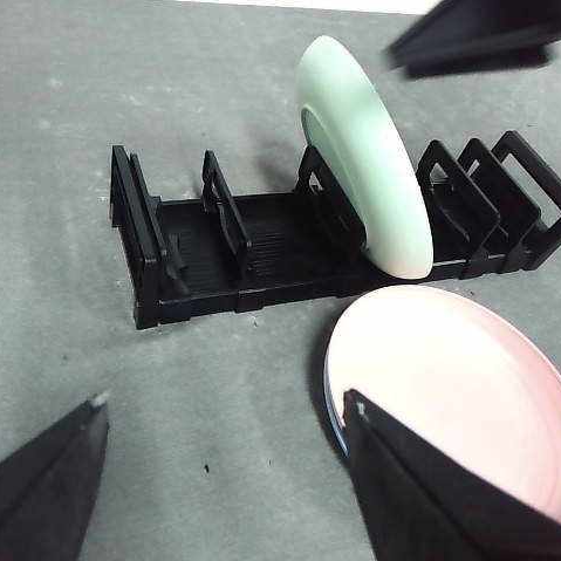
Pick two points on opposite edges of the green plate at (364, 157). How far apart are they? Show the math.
Physical size ≈ 18.7 cm
Edges: (307, 48), (424, 276)
Size in pixels = √((424 − 307)² + (276 − 48)²) = 256 px
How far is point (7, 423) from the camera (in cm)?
33.7
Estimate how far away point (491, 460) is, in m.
0.379
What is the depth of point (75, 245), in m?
0.435
